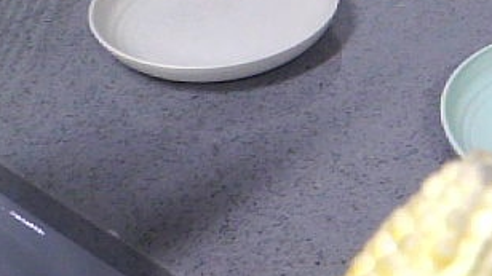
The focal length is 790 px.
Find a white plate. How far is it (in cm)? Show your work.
Position in the image: (226, 10)
Edges: (90, 11), (334, 11)
Span in the image = 334 − 90 = 244 px
True span ≈ 19.8 cm
Depth = focal length × true span / span in the image = 790 × 19.8 / 244 = 64.1 cm
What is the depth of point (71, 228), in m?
0.534
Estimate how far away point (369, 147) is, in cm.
52.3
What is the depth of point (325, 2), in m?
0.630
